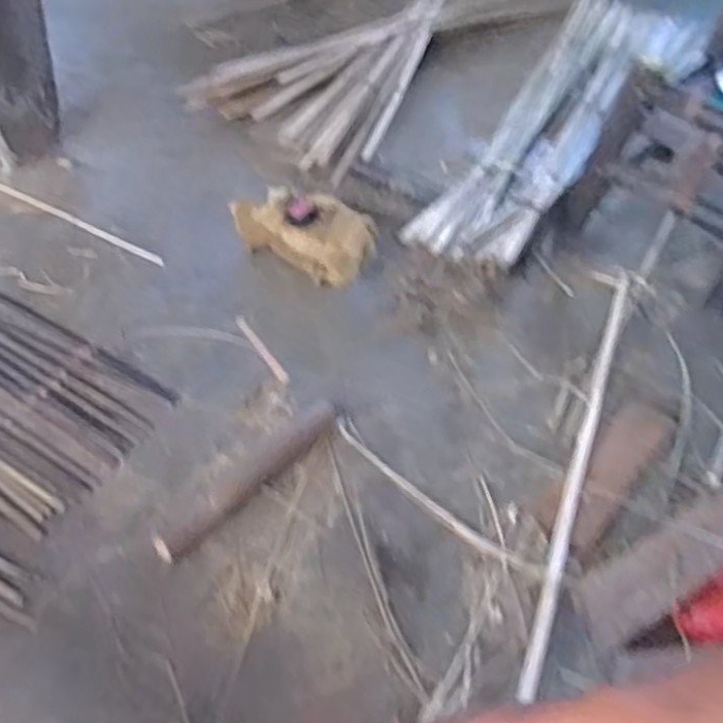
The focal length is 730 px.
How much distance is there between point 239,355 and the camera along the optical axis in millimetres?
1641

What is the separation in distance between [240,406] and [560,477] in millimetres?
672

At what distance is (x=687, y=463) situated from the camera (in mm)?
1636

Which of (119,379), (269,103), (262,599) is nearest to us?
(262,599)

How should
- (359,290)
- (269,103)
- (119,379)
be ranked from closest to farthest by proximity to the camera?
(119,379)
(359,290)
(269,103)

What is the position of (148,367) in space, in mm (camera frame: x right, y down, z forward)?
(-487, 14, 1598)

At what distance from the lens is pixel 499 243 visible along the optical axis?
71.30 inches

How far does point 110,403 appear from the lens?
152.7 cm

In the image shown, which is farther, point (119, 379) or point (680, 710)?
point (119, 379)

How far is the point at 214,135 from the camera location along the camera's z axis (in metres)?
2.112

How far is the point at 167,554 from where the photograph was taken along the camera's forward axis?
1327 millimetres

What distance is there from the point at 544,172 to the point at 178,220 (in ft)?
3.354

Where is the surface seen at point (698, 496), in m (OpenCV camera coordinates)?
(0.670, 0.272, 1.592)

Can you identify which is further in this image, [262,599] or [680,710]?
[262,599]

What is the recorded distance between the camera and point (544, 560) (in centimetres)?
145.2

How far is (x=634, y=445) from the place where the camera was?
1668 mm

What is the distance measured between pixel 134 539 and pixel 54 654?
23.9 cm

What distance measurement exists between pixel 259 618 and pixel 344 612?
0.515ft

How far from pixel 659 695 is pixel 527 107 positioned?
2277 millimetres

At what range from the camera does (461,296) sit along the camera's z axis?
71.07 inches

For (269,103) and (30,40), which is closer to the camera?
(30,40)

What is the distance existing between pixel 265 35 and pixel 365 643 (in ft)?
6.825

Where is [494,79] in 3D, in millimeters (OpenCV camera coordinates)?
(436, -958, 2547)
